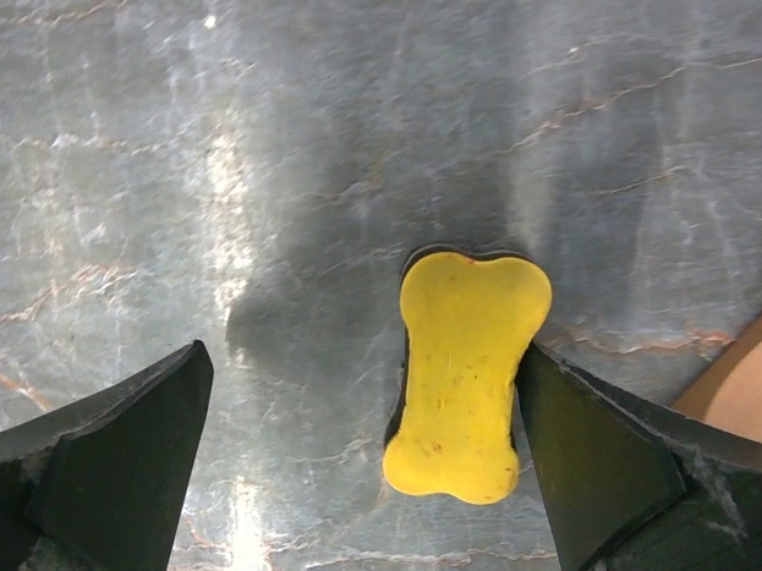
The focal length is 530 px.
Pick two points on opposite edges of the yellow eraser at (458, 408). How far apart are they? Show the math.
Physical span ≈ 6.3 cm
Edge pixels: (447, 493), (480, 261)
Apparent span = √((480 - 447)² + (493 - 261)²) = 234 px
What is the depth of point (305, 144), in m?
0.141
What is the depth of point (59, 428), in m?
0.085
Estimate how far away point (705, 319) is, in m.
0.143
